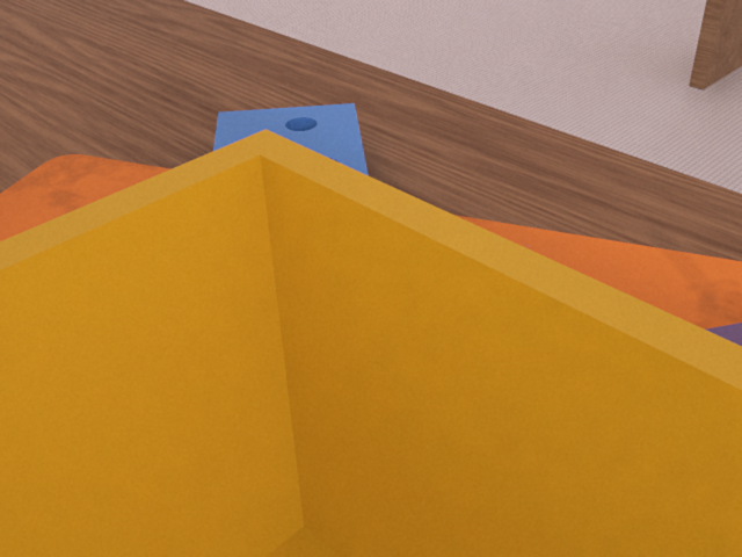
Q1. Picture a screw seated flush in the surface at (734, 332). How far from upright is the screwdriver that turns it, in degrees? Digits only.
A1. 0

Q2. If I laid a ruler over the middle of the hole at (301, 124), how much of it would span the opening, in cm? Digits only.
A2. 2

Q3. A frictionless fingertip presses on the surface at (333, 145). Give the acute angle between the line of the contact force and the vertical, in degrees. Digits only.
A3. 0

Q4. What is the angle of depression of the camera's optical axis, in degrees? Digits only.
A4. 36

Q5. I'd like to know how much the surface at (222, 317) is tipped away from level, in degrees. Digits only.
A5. 90

